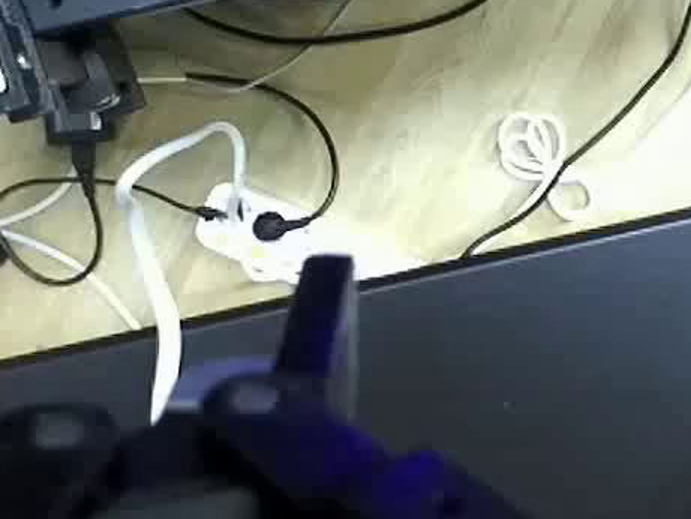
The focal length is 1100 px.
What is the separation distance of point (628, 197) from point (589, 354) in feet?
2.48

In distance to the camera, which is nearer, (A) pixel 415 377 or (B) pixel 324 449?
(B) pixel 324 449

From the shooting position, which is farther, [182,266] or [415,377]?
[182,266]

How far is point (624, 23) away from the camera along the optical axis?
116.3 centimetres

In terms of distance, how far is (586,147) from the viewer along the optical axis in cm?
119.2

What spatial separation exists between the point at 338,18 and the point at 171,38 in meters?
0.18

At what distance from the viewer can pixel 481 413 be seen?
1.601 feet

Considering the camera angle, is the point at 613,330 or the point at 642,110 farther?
the point at 642,110

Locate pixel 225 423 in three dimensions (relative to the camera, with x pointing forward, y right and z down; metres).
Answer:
(0.115, -0.012, 0.017)

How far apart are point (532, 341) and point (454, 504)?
394mm

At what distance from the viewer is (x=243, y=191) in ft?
4.08

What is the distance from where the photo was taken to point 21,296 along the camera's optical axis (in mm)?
1283

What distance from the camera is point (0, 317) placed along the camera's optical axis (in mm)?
1289

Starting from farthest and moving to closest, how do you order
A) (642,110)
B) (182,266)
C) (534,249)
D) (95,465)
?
(182,266)
(642,110)
(534,249)
(95,465)

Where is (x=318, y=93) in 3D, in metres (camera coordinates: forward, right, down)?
(1.205, -0.028, -0.182)

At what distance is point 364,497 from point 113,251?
120.3 centimetres

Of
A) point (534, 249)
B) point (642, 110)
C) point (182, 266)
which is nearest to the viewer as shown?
point (534, 249)

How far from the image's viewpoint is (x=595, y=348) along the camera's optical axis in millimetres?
480

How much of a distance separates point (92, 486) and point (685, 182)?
1160mm

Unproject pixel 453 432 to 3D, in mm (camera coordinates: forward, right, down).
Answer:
(491, 48, 76)

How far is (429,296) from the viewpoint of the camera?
1.570ft

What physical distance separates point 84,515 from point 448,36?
112.3 centimetres

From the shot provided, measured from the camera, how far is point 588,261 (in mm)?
472
